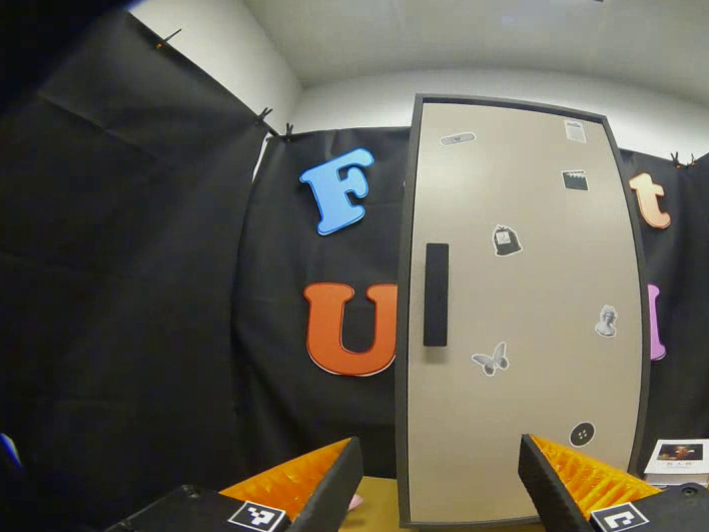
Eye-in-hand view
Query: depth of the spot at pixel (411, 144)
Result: around 19.5 in
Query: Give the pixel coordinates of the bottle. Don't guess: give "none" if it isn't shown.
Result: none
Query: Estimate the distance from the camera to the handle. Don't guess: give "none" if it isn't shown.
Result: around 16.0 in
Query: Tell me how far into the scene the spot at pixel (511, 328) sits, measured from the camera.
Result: around 14.9 in
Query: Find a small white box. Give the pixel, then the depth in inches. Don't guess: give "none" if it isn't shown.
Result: (681, 461), 10.4 in
